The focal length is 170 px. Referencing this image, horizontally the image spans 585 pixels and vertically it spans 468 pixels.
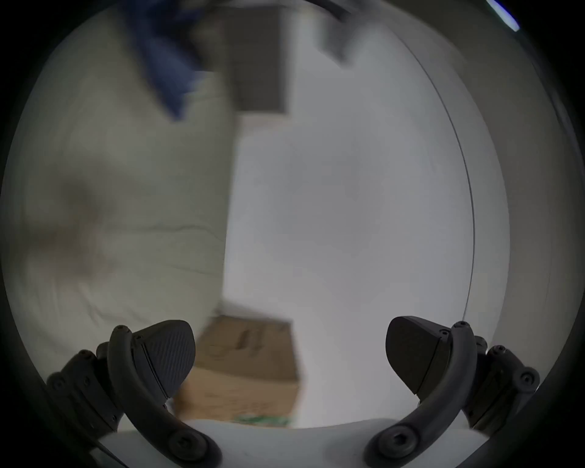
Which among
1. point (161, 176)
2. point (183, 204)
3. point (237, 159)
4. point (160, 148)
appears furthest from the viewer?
point (237, 159)

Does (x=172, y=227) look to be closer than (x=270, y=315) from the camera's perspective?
Yes

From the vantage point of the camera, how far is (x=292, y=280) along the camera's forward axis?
1117mm

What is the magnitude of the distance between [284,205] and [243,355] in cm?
90.5

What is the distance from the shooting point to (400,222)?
1263 mm

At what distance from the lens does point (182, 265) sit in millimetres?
562

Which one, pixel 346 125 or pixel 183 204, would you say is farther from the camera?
pixel 346 125

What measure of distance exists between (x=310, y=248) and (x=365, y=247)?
16.61 inches

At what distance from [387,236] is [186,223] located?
1320mm

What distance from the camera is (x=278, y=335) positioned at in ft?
3.06

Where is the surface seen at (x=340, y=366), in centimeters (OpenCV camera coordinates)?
(38.4, 106.2, 110.1)

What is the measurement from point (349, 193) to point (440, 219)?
1.11 m

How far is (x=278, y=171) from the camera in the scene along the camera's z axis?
1149mm

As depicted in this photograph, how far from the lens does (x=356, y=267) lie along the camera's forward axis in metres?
1.18

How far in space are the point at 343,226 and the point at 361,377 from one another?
136.4 cm

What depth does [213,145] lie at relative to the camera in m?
0.63

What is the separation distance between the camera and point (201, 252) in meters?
0.74

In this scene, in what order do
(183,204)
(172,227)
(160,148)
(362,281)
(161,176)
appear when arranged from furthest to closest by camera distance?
1. (362,281)
2. (183,204)
3. (172,227)
4. (161,176)
5. (160,148)

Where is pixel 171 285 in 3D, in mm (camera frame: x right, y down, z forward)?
(-413, 174, 483)

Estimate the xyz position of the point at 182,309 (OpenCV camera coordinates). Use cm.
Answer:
(-45.4, 31.1, 58.5)

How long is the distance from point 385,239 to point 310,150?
2.916ft

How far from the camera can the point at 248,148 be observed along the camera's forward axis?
44.39 inches

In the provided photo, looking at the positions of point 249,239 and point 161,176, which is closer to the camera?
point 161,176
